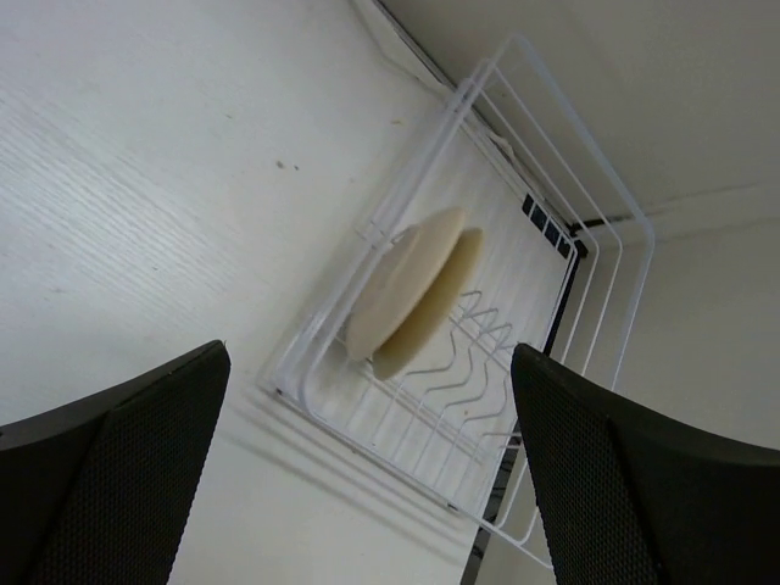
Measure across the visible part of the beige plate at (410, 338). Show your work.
Actual size ≈ 13.8 cm
Edges: (379, 378), (483, 234)
Size in pixels = √((483 − 379)² + (378 − 234)²) = 178 px
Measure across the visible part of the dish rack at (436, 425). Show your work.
Actual size ≈ 43.3 cm
Edges: (403, 479), (602, 154)
Size in pixels = √((602 − 403)² + (479 − 154)²) = 381 px
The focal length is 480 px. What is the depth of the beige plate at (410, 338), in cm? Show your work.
Depth = focal length × actual size ÷ size in pixels = 480 × 13.8 ÷ 178 = 37.2 cm
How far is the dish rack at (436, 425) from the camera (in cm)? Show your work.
Depth = focal length × actual size ÷ size in pixels = 480 × 43.3 ÷ 381 = 54.6 cm
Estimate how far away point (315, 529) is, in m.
0.413
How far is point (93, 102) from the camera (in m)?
0.338
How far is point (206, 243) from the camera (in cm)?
37.8
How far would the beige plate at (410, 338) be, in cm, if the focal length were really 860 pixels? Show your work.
Depth = focal length × actual size ÷ size in pixels = 860 × 13.8 ÷ 178 = 66.7 cm
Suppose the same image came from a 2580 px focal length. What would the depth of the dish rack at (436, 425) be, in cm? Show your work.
Depth = focal length × actual size ÷ size in pixels = 2580 × 43.3 ÷ 381 = 293.2 cm
